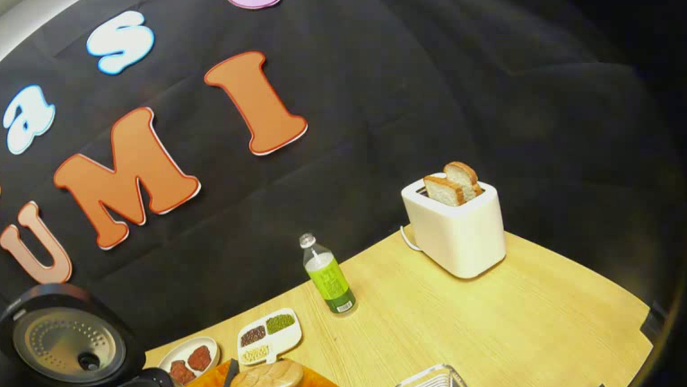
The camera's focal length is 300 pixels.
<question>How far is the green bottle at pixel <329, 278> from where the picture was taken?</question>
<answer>530 mm.</answer>
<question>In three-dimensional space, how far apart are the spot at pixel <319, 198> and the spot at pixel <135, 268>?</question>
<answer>576 mm.</answer>
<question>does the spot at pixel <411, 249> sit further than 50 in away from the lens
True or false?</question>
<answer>False.</answer>
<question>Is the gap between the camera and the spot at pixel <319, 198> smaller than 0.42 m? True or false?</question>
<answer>False.</answer>
